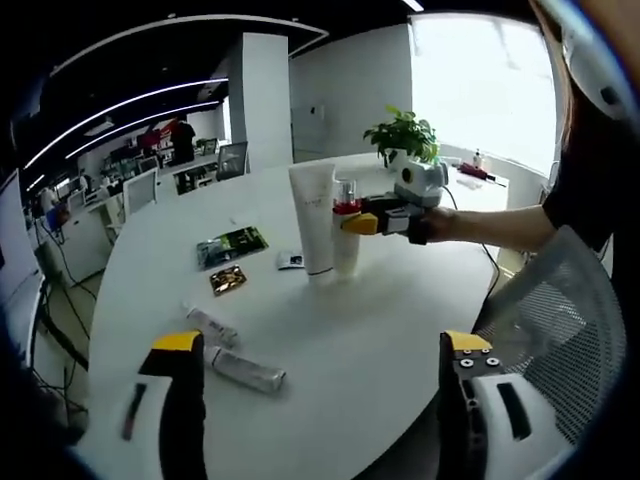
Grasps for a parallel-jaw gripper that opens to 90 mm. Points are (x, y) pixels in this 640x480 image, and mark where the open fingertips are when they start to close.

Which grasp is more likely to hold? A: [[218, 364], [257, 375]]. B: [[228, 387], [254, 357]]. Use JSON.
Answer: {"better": "B", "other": "too_narrow"}

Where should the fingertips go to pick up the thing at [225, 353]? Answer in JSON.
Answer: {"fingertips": [[238, 389], [252, 358]]}

